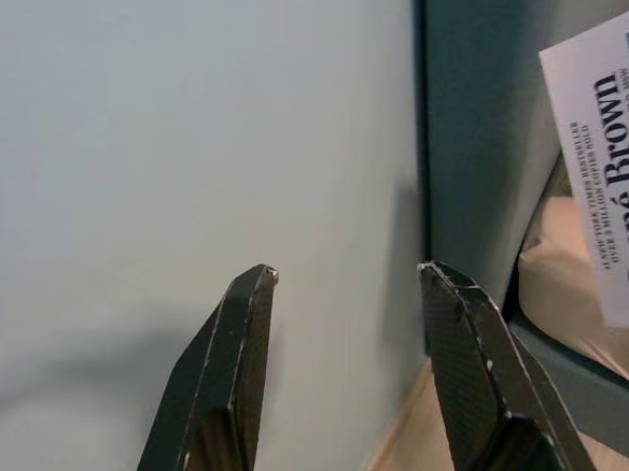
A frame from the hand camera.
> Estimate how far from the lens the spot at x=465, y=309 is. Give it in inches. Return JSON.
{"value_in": 3.3}
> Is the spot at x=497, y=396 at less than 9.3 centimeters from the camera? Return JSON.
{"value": true}
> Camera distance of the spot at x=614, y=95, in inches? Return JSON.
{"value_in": 8.8}
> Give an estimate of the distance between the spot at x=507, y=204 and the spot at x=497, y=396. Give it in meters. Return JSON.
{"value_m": 0.386}
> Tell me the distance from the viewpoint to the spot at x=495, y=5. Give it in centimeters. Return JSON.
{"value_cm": 28.8}
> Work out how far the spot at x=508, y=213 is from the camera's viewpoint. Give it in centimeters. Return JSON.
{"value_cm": 42.8}
